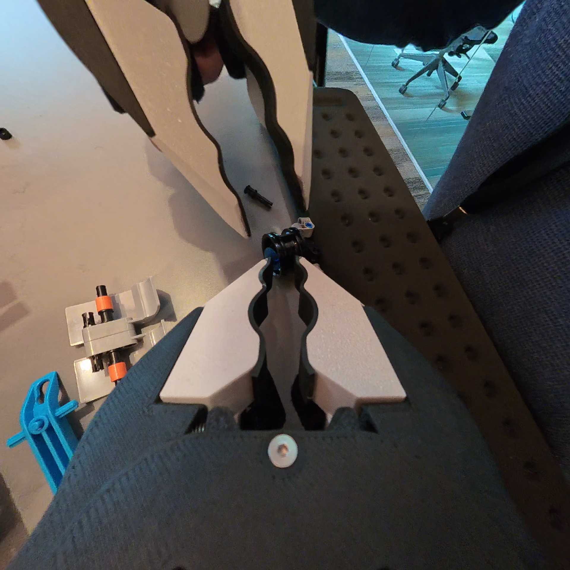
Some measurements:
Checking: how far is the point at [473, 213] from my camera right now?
166 mm.
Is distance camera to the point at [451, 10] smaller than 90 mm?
No.
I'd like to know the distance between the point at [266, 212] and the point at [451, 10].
242 mm.
